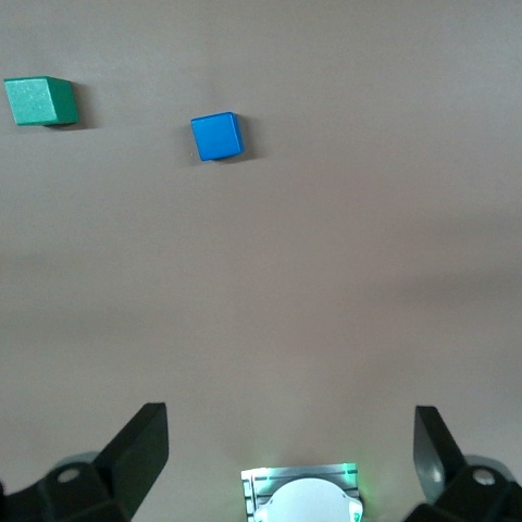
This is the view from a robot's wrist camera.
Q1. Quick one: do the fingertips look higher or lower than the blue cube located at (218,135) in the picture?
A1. lower

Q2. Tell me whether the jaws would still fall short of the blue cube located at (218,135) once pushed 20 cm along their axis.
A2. yes

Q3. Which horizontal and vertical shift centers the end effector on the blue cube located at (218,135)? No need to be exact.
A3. 11 cm left; 17 cm up

